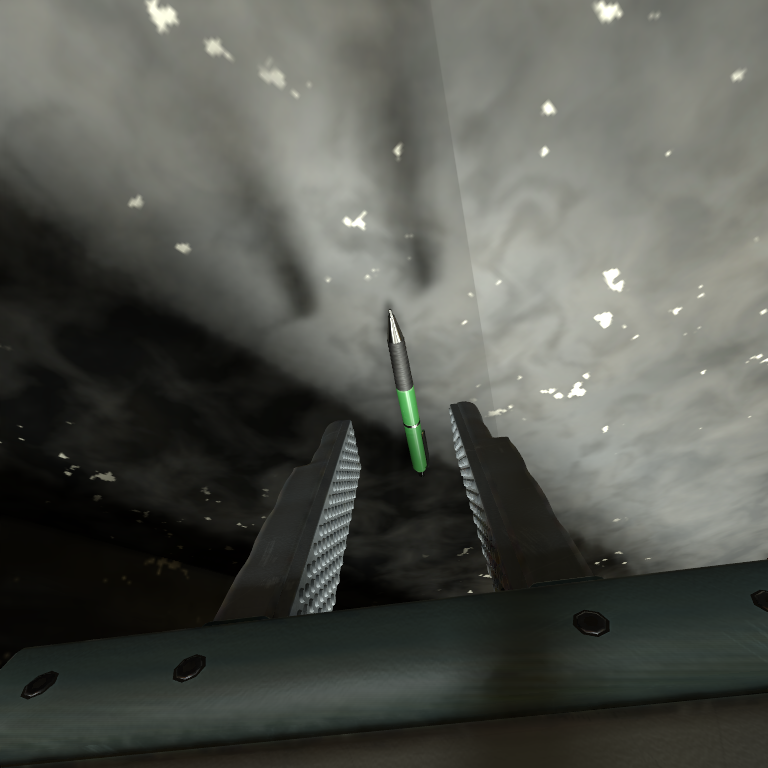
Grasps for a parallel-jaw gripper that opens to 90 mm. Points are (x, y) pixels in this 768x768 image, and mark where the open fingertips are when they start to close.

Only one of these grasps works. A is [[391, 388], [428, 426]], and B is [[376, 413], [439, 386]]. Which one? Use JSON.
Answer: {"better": "B", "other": "too_narrow"}

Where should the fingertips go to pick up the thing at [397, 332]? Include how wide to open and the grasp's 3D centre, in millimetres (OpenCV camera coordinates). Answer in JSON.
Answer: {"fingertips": [[379, 401], [435, 392]], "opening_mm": 32, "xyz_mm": [14, 8, 267]}

